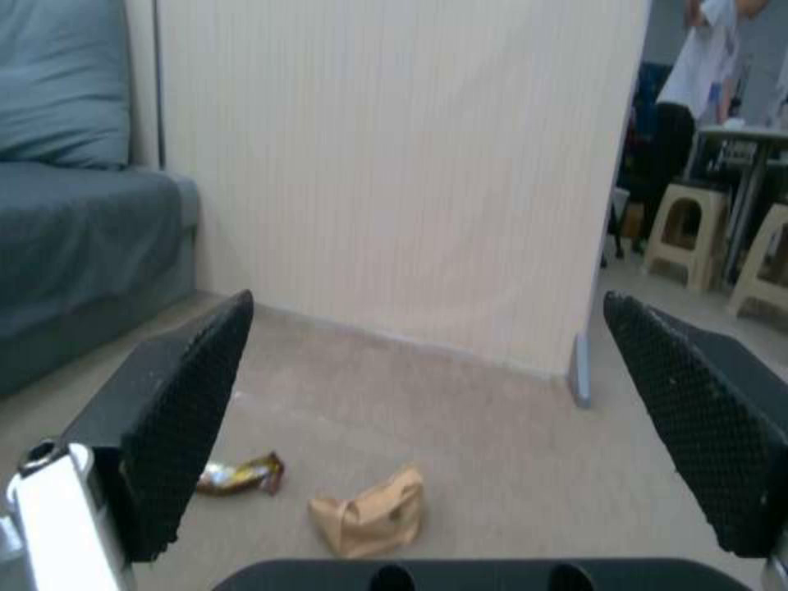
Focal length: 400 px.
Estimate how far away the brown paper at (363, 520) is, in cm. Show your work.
Real span ~ 16.2 cm
Opposite edges: (323, 534), (423, 500)
Span in the image = sqrt((423 - 323)**2 + (534 - 500)**2) = 106 px
Distance from the camera = focal length * real span / span in the image = 400 * 16.2 / 106 = 61.1 cm
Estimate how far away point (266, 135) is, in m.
1.183
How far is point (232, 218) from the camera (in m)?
1.267
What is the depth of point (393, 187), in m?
1.158
